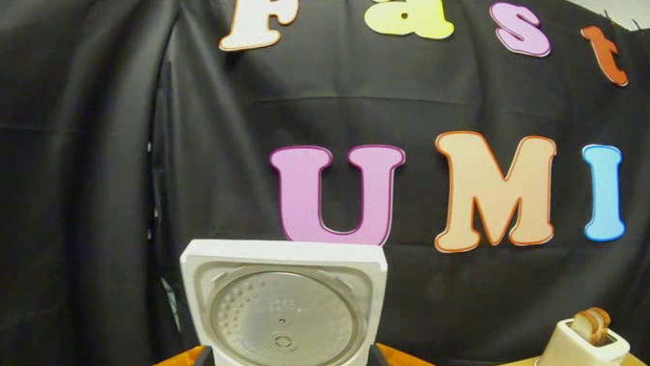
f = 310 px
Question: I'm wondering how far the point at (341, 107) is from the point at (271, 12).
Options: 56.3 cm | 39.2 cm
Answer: 39.2 cm

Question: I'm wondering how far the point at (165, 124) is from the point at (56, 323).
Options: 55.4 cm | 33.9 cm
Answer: 55.4 cm

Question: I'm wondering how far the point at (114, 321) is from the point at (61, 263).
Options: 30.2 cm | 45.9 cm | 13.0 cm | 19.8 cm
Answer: 19.8 cm

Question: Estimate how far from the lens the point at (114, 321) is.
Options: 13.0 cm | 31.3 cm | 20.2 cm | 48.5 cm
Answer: 48.5 cm

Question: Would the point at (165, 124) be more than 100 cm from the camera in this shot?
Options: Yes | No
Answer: No

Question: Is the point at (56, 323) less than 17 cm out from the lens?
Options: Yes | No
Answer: No

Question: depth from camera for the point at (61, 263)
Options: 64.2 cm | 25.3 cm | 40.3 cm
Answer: 40.3 cm

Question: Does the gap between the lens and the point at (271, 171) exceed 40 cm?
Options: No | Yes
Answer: Yes

